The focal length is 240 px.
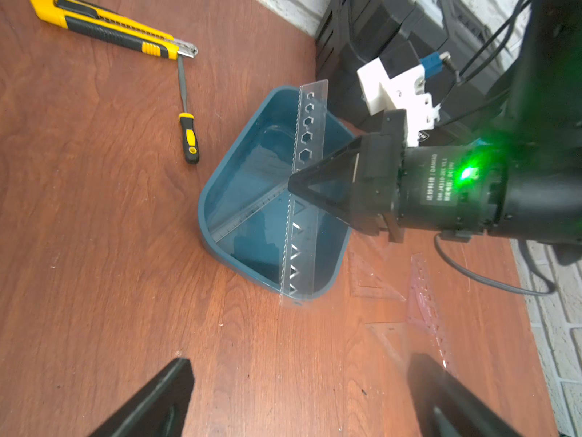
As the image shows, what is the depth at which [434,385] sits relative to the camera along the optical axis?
0.242 feet

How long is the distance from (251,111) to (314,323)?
29.3 cm

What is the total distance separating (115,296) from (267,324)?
154mm

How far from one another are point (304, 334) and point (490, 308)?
456mm

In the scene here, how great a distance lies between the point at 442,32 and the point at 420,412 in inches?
18.10

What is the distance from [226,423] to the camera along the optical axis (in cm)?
24.3

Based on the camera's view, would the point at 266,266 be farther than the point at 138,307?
Yes

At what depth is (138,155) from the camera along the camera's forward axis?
0.282 m

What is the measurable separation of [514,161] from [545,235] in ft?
0.145

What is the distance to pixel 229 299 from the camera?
27.9 cm

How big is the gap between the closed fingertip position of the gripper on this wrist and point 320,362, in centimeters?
24.1

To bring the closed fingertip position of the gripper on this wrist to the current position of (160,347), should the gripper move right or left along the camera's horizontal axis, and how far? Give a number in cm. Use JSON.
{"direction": "left", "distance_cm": 13.0}

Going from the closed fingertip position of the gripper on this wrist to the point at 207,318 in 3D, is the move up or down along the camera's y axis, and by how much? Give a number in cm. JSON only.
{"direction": "down", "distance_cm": 4.7}

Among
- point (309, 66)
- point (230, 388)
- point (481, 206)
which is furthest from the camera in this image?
point (309, 66)

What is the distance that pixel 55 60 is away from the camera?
0.275m

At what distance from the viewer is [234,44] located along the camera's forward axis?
1.287ft

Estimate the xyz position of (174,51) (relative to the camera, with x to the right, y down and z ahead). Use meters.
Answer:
(-0.151, -0.203, 0.330)

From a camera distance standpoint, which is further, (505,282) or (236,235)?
(505,282)

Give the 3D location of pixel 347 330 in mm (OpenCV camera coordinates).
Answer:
(79, 145, 332)

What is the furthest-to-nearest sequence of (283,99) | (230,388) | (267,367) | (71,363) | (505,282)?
(505,282)
(283,99)
(267,367)
(230,388)
(71,363)

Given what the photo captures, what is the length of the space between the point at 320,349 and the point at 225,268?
15.4 centimetres

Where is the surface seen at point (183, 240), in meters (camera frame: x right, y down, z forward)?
(-0.118, 0.023, 0.275)

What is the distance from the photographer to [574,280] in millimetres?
545

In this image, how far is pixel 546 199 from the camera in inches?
4.98

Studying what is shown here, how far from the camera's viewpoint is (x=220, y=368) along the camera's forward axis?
0.255 metres

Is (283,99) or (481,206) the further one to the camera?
(283,99)

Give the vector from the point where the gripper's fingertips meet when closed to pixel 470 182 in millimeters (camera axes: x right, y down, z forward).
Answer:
(103, -72, 47)
